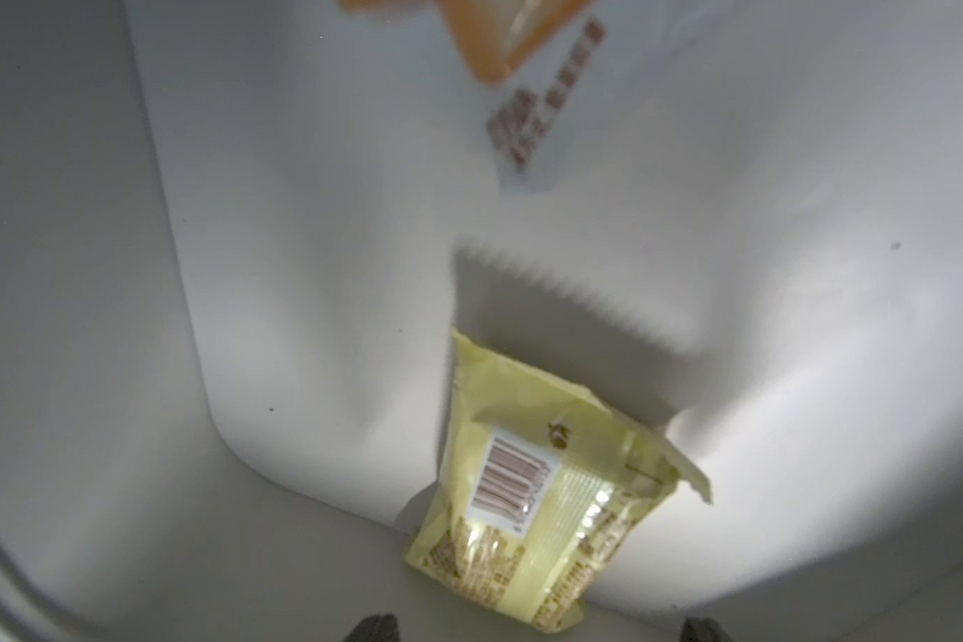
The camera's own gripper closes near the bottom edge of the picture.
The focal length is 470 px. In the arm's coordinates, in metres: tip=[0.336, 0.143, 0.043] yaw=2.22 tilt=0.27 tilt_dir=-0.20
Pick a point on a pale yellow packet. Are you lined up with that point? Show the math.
Pale yellow packet: at (557, 473)
Where the gripper would land: (563, 555)
Gap right in the picture ≈ -0.003 m
Gap up in the picture ≈ 0.025 m
Picture right, in the arm's axes = (cos(yaw), sin(yaw)) = (cos(2.22), sin(2.22)) = (-0.605, 0.797)
Picture up, in the arm's axes = (-sin(yaw), cos(yaw)) = (-0.797, -0.605)
Move = gap right × picture right + gap up × picture up = -0.003 × (-0.605, 0.797) + 0.025 × (-0.797, -0.605) = (-0.018, -0.018) m
Target = tip + move = (0.336, 0.143) + (-0.018, -0.018) = (0.318, 0.125) m
Length of the move = √((-0.018)² + (-0.018)²) = 0.025 m
Lined up (within 0.02 m)? 0.025 ≥ 0.02, so no
